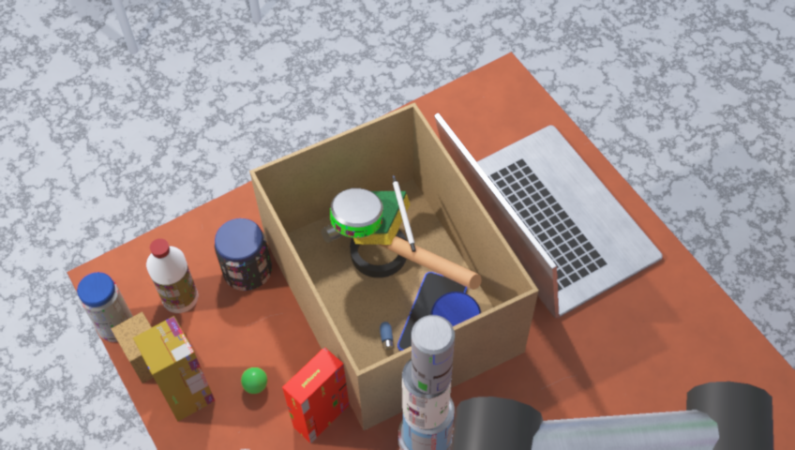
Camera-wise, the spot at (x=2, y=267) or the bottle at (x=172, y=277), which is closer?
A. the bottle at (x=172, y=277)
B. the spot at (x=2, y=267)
A

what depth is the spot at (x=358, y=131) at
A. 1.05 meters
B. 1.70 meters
B

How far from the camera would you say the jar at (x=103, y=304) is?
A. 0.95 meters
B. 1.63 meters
B

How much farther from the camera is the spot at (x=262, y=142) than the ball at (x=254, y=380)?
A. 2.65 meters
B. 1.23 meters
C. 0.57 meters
B

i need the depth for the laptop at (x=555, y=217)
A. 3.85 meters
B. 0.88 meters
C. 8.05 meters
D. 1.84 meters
D

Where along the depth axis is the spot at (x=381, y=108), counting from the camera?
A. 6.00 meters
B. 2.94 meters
B

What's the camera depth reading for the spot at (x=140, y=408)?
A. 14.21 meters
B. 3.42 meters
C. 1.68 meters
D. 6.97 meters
C

